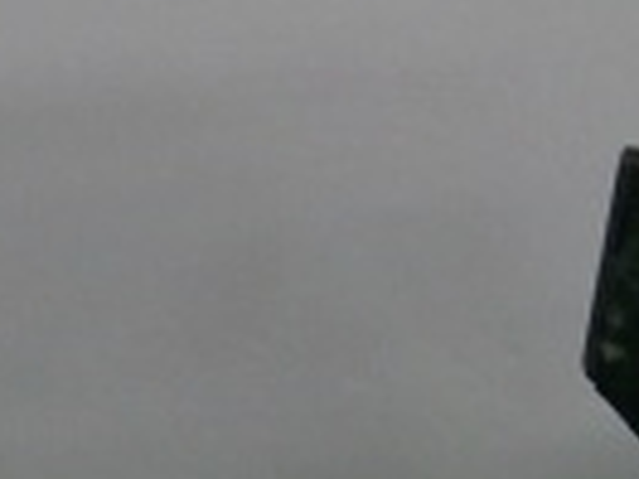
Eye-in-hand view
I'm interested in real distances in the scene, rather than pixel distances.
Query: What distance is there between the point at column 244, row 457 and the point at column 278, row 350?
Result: 0.7 in
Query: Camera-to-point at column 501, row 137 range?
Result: 7.4 in
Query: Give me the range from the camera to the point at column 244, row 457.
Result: 5.9 in
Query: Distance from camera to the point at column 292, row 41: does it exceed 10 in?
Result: Nope
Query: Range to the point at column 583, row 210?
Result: 7.2 in
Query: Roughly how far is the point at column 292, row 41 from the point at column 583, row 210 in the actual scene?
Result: 2.2 in
